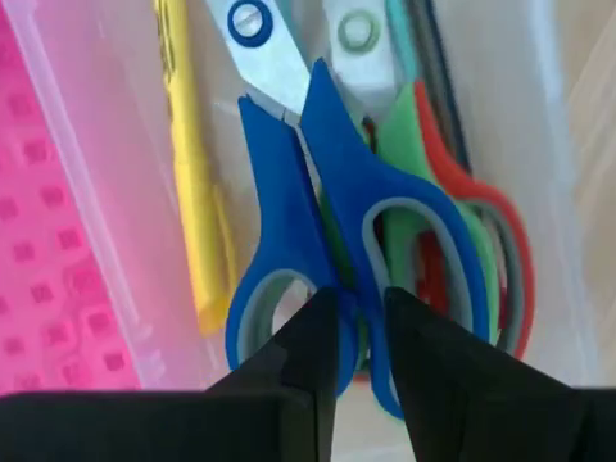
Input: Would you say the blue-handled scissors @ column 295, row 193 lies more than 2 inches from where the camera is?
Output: Yes
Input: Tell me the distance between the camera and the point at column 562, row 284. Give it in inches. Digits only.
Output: 5.5
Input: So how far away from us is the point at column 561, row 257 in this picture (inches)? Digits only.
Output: 5.4
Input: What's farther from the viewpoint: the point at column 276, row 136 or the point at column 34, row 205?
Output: point at column 34, row 205
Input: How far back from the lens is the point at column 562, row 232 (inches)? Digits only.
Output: 5.4
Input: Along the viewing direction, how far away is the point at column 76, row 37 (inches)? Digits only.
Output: 4.8
